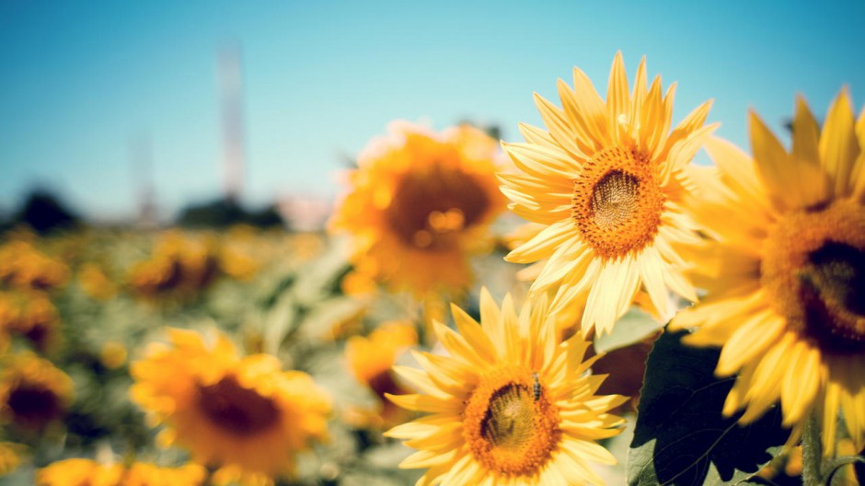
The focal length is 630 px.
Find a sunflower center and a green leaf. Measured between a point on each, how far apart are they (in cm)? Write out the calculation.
Sunflower center: pixel (617, 202), depth ≈ 50.3 cm
Green leaf: pixel (628, 330), depth ≈ 50.2 cm
Offset in the image plane ≈ 10.3 cm
Depth offset = 50.3 − 50.2 = 0.1 cm
Straight-line distance = √(offset in the image plane² + depth offset²) = √(10.3² + 0.1²) = 10.3 cm
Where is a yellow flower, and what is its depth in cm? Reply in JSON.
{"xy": [606, 194], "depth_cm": 50.9}
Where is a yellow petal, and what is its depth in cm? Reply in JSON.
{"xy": [839, 144], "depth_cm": 35.3}
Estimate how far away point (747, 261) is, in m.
0.376
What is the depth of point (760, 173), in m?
0.370
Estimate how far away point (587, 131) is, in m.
0.510
